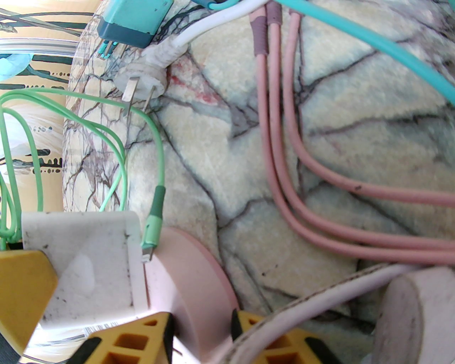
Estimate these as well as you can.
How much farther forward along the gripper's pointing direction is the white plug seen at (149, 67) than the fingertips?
roughly 7.6 cm
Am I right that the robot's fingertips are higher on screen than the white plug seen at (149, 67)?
no
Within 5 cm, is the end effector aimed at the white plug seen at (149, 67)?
no
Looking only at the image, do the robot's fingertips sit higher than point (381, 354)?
yes
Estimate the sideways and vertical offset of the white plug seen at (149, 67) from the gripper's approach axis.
3.3 cm left and 8.8 cm up
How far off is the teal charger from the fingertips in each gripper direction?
5.5 cm left, 12.5 cm up and 10.6 cm forward
